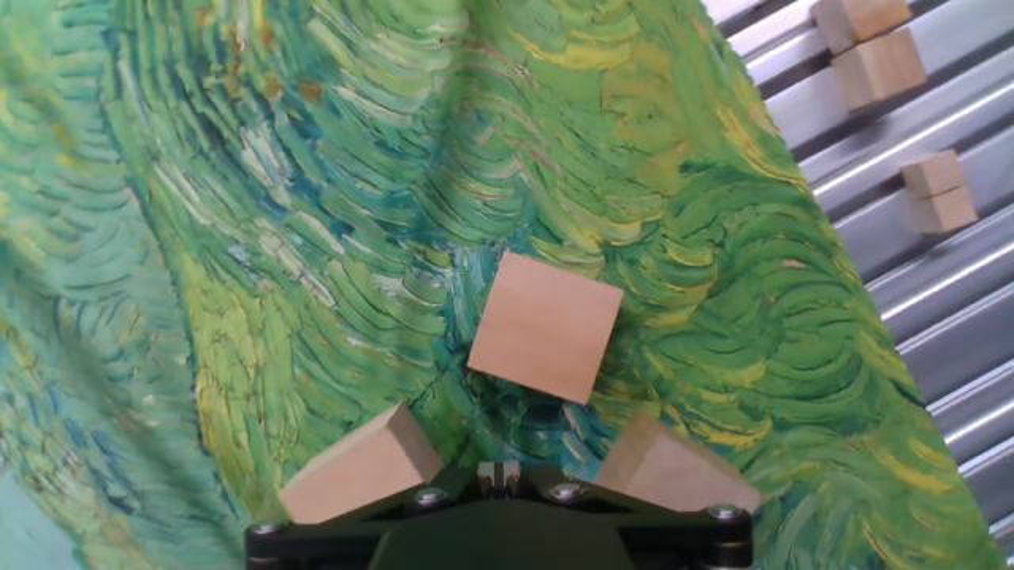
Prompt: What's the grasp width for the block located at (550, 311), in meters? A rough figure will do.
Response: 0.06 meters.

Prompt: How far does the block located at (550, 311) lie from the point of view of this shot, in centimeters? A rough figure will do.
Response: 34 centimeters.

